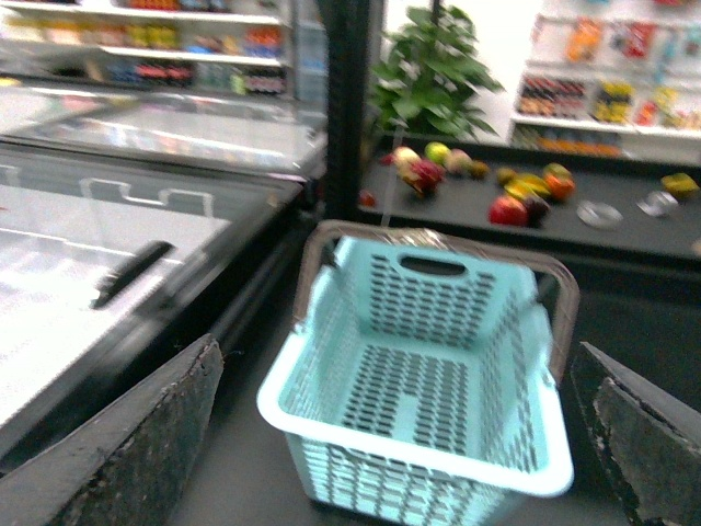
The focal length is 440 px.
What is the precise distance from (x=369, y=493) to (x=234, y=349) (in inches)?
13.06

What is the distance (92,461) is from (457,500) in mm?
443

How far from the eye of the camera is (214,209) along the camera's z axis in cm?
102.2

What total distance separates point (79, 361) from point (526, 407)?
0.51m

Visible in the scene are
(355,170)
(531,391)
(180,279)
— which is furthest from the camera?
(355,170)

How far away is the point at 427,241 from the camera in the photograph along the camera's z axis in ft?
1.49

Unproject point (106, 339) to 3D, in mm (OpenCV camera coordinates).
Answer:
(-301, 86, 537)

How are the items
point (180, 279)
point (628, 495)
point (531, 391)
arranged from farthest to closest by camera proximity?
point (180, 279) → point (531, 391) → point (628, 495)

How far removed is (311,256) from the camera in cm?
49.3

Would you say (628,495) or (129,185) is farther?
(129,185)

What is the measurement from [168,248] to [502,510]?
0.60m

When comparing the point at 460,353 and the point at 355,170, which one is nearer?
the point at 460,353

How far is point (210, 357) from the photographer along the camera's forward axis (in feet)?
0.31

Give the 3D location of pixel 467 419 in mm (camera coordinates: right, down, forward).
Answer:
(176, 225, 655)

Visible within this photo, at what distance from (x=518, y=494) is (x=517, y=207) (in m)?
0.91

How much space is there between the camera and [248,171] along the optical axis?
3.406 ft

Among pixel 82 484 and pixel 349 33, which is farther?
pixel 349 33

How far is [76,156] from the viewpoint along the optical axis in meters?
1.07

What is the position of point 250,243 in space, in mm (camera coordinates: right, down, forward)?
(-180, -46, 789)

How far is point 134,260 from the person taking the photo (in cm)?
67.0

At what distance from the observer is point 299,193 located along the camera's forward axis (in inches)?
40.15

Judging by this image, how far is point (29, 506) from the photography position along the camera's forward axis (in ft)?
0.21

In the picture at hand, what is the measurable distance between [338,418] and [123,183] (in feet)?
2.56
